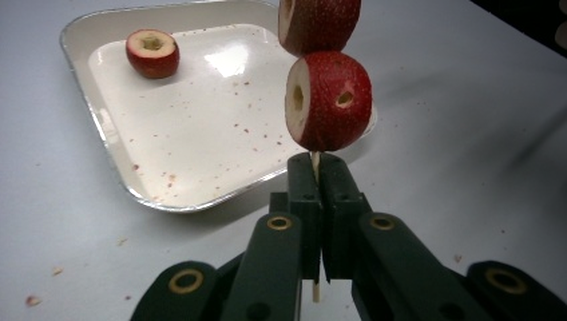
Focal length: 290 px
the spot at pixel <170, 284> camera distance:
54 mm
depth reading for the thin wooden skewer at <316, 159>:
90 mm
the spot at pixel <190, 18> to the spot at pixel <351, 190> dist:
191 mm
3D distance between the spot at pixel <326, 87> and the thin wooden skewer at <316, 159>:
26 mm
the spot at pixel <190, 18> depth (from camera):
208 mm
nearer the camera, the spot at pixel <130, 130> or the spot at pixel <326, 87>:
the spot at pixel <326, 87>
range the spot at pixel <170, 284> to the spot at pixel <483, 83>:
316 mm
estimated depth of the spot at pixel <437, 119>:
220 mm
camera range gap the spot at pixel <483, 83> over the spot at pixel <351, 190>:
194 mm
